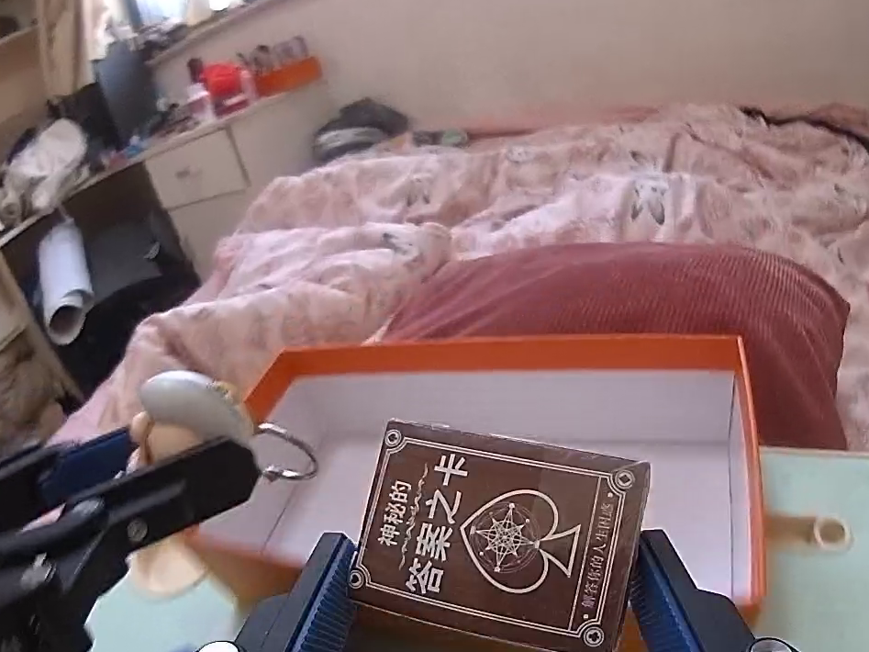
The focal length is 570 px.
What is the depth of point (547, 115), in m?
1.272
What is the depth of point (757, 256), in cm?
34.4
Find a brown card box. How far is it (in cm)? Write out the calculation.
Location: (495, 537)
Opposite edges: (479, 635), (517, 440)
Size in pixels = √((517 - 479)² + (635 - 440)²) = 199 px
True size ≈ 3.9 cm
Depth = focal length · true size / size in pixels = 570 · 3.9 / 199 = 11.2 cm
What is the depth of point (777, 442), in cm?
27.2
